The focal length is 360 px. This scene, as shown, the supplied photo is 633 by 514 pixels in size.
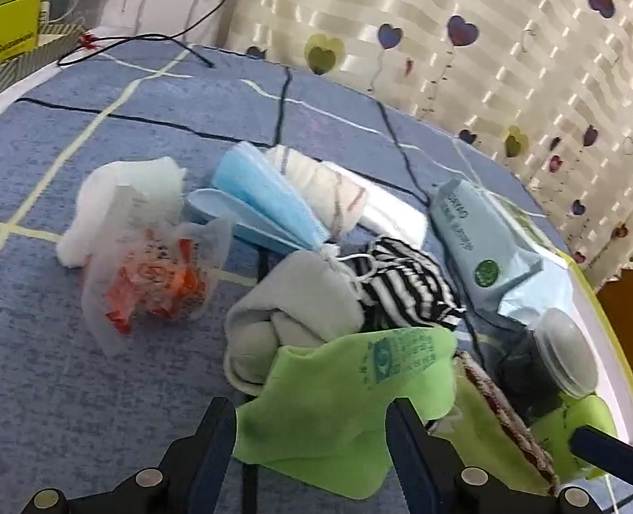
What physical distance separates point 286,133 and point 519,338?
11.18 inches

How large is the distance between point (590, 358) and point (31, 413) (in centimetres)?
34.7

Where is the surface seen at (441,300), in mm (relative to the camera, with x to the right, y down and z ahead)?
(79, 26, 218)

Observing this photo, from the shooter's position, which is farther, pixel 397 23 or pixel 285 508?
pixel 397 23

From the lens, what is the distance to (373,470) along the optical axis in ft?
0.481

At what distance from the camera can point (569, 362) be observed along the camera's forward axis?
0.194m

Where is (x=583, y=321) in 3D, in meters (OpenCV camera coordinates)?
(0.357, 0.070, 0.386)

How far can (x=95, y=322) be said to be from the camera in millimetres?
135

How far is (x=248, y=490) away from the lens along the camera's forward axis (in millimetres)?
127

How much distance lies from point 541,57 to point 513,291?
64.4 cm

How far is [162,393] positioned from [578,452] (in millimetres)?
215

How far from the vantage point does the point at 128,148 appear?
0.250m

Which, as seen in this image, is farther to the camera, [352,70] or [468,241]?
[352,70]

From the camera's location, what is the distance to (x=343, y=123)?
0.447m

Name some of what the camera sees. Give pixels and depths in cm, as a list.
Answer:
- grey sock (286, 307): 15.0 cm
- bright green cloth (327, 401): 11.8 cm
- striped garment (404, 284): 20.2 cm
- blue checked counter (13, 361): 11.8 cm

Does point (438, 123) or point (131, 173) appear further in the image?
point (438, 123)

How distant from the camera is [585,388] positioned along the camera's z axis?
183 mm

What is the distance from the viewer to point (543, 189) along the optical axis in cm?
84.4
